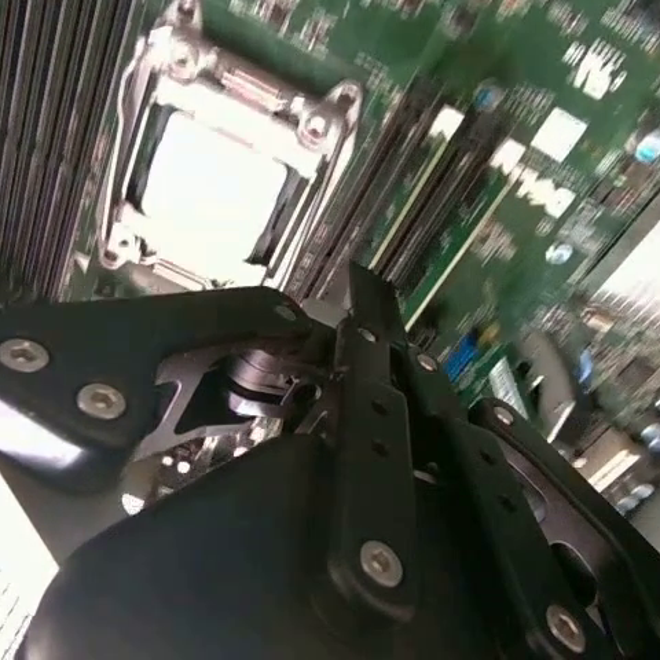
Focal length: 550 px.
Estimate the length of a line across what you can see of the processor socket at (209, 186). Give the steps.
Real span ≈ 8.4 cm
Edge pixels: (170, 279), (260, 69)
Span in the image = √((260 − 170)² + (279 − 69)²) = 228 px
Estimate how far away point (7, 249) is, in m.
0.21
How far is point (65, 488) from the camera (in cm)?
7.1
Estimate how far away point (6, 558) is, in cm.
7.3
